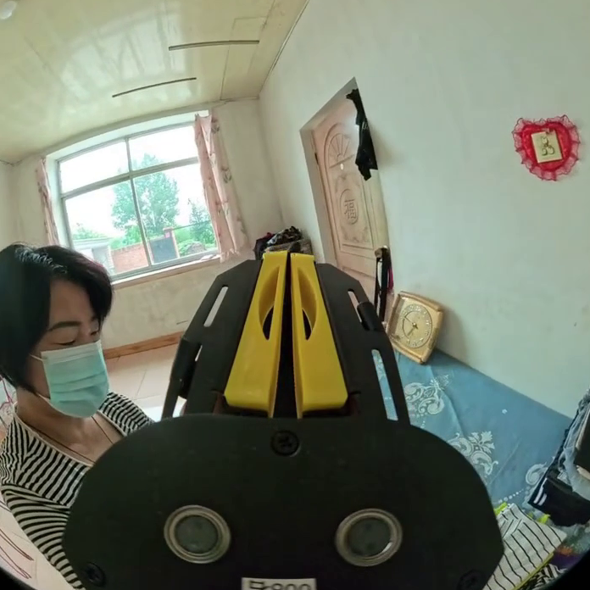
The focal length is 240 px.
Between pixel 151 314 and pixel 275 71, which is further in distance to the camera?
pixel 151 314

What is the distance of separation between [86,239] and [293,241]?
3.612 meters

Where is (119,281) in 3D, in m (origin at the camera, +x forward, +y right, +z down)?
(3.291, -2.900, -0.126)

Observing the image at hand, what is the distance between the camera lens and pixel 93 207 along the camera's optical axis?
300.5cm

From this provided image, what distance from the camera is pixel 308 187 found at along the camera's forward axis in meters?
2.652

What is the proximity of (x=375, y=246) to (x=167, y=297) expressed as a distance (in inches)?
128.91

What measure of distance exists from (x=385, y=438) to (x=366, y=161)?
1.853 meters

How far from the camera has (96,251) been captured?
3203 millimetres

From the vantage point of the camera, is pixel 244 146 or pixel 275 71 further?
pixel 244 146

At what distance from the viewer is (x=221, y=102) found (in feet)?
9.572

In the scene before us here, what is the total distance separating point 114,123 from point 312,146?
3286mm

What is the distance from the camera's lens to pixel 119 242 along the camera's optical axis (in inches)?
130.43

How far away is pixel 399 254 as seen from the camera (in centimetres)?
166.5

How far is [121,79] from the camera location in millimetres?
1550

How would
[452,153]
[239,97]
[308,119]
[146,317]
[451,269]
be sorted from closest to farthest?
[452,153]
[451,269]
[308,119]
[239,97]
[146,317]

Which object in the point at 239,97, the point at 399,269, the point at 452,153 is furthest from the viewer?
the point at 239,97

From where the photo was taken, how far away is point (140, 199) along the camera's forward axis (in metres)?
3.234

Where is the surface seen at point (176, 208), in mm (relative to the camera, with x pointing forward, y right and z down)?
(3449, -1965, -1388)

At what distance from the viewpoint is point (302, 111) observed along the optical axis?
2129 millimetres

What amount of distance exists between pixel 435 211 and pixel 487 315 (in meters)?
0.685

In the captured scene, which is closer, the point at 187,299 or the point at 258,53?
the point at 258,53

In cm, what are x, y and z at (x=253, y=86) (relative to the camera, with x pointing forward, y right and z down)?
(267.4, -61.8, -313.7)

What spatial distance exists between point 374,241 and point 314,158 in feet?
4.311
